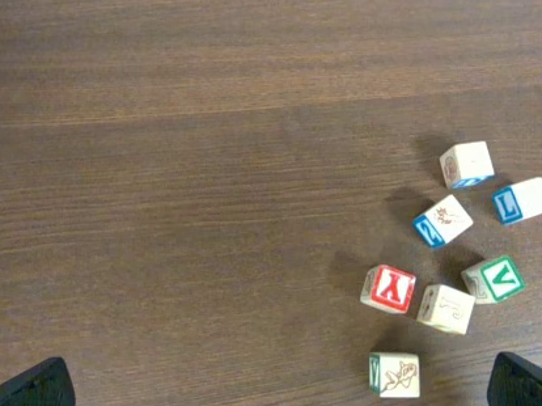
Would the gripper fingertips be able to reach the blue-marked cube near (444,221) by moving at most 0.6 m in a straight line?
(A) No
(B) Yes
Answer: (B)
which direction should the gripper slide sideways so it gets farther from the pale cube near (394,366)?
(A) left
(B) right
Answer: (A)
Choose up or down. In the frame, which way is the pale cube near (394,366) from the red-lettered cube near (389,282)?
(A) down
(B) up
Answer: (A)
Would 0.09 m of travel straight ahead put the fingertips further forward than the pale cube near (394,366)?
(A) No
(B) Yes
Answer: (A)
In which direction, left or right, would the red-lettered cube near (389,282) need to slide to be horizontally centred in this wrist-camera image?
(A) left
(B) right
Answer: (A)
